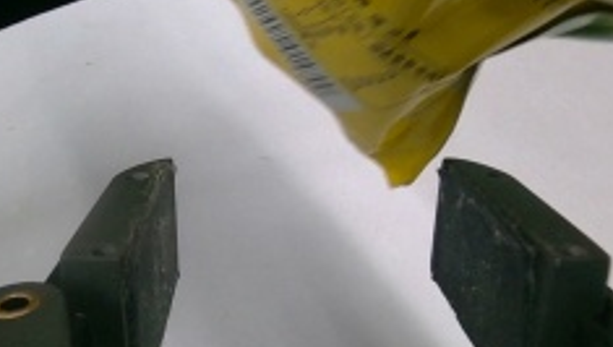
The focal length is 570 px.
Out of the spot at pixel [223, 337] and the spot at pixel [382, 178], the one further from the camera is the spot at pixel [382, 178].
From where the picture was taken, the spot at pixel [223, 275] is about 20 centimeters away.
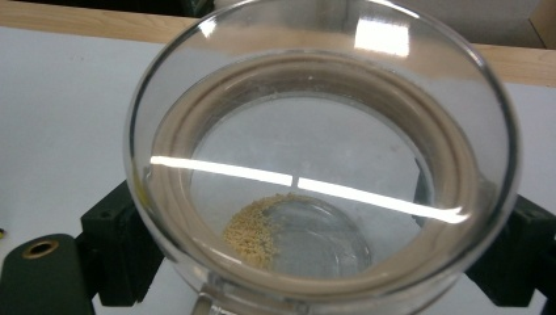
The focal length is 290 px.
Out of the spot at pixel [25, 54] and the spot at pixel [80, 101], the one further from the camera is the spot at pixel [25, 54].
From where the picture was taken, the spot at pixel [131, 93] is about 23 centimeters away.
